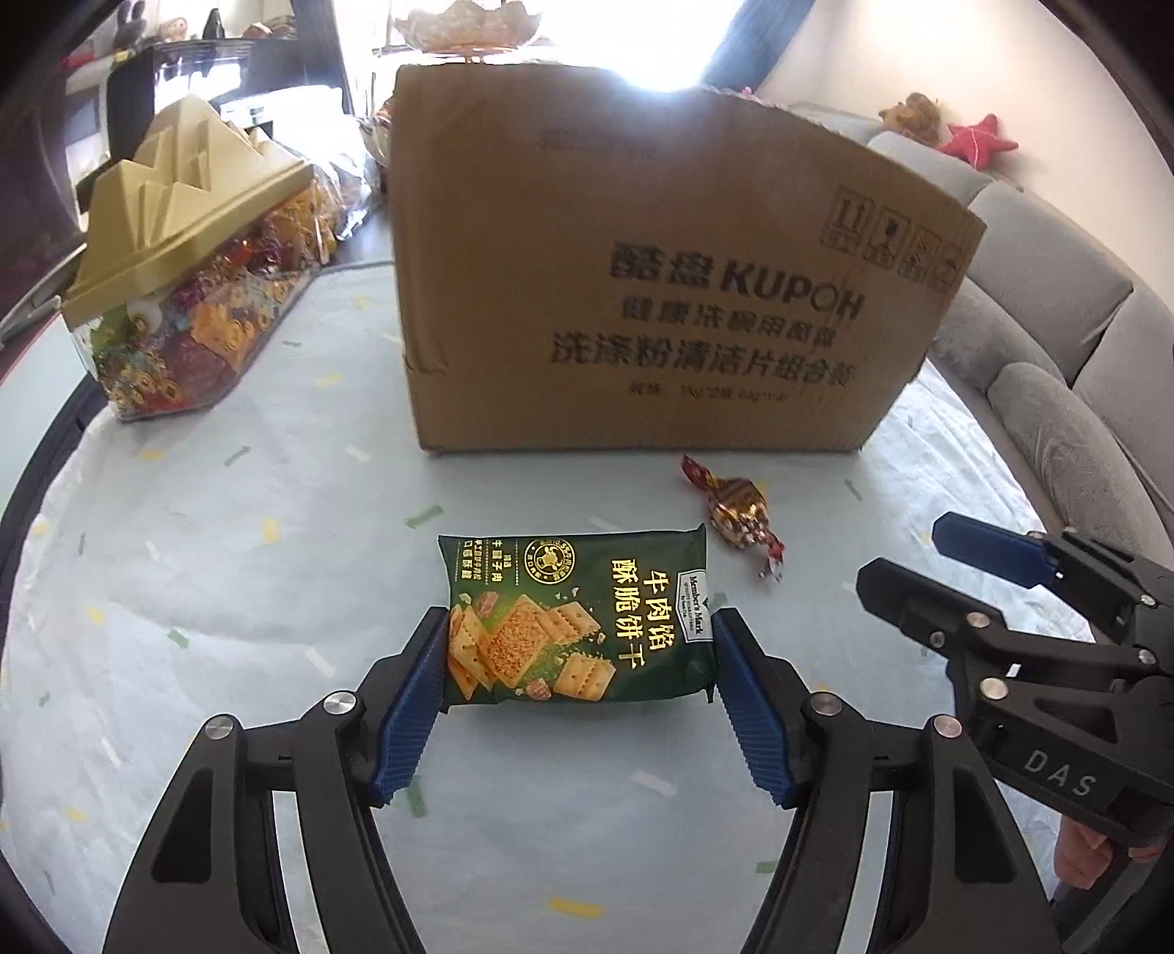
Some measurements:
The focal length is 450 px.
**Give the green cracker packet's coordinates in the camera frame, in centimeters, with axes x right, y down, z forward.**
0.3, 3.1, 11.4

